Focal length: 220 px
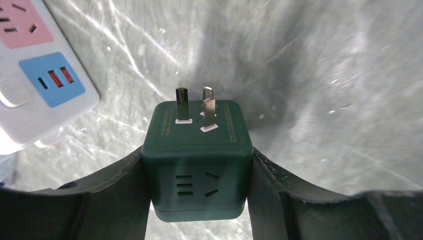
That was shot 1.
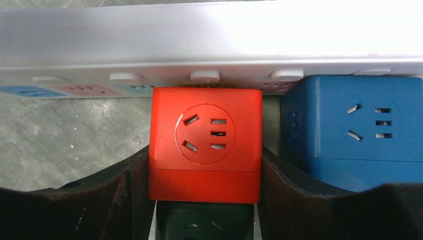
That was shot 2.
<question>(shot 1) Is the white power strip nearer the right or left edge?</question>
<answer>left</answer>
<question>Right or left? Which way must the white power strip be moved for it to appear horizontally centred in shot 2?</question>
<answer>right</answer>
